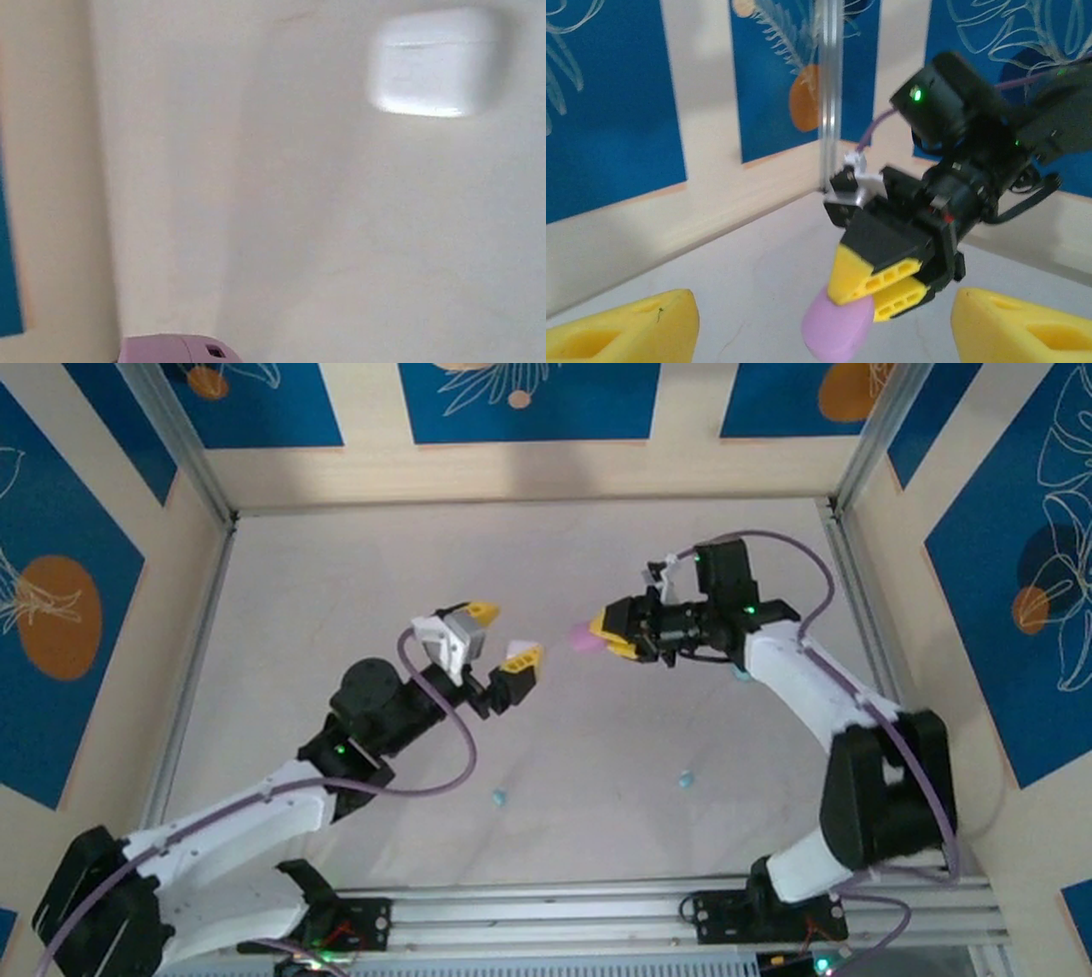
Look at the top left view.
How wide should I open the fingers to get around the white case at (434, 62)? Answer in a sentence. The true width of the white case at (434, 62) is 6.0 centimeters.
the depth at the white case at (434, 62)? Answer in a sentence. The camera sees the white case at (434, 62) at a depth of 22.3 centimeters.
